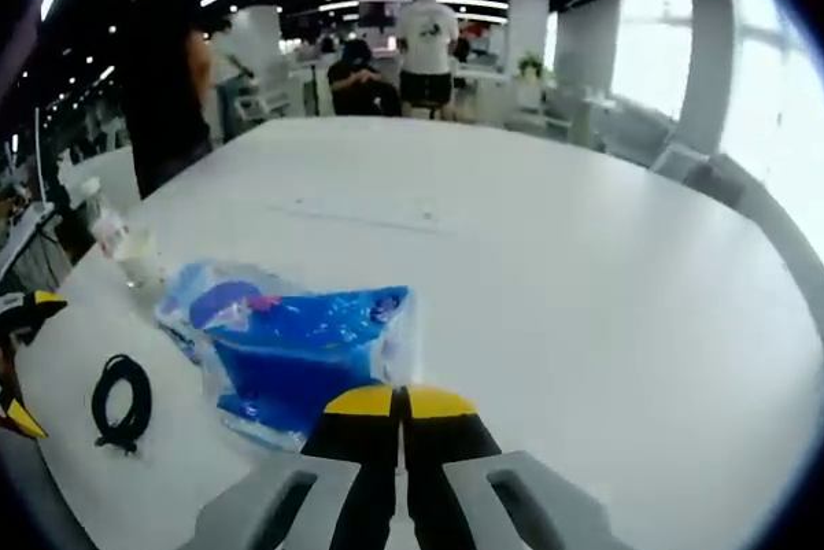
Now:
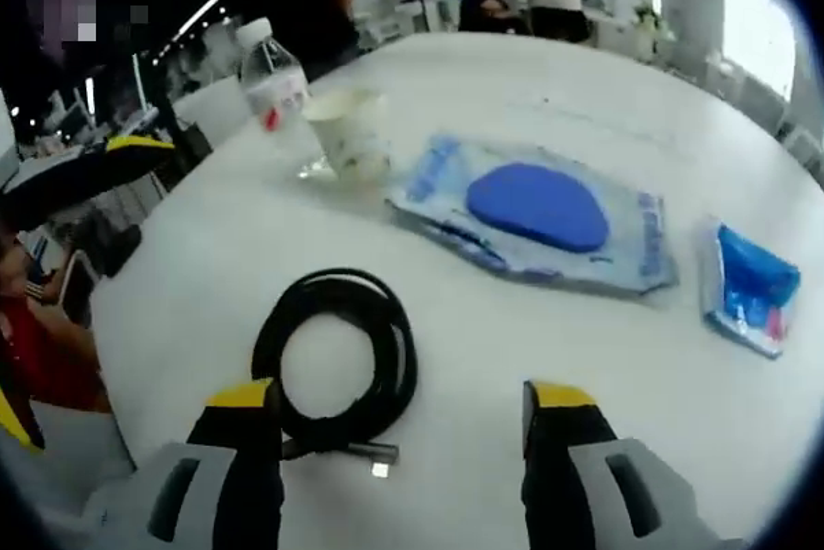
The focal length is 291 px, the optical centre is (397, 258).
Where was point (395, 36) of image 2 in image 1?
[280, 107]
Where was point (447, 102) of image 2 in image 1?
[231, 216]
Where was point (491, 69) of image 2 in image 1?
[290, 170]
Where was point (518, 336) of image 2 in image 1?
[193, 398]
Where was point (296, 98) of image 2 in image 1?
[116, 235]
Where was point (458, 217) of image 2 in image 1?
[180, 325]
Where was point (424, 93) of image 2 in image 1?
[222, 206]
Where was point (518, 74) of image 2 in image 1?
[309, 174]
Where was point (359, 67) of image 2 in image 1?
[203, 167]
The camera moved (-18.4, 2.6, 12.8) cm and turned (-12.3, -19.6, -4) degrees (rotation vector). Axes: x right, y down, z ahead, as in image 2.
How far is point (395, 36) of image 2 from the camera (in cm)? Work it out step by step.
Match in image 1: (280, 107)
Lens distortion: too large to triangulate
Depth by eye ≈ 241.4 cm
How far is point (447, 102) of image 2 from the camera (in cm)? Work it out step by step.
Match in image 1: (231, 216)
Lens distortion: too large to triangulate
Depth by eye ≈ 35.0 cm
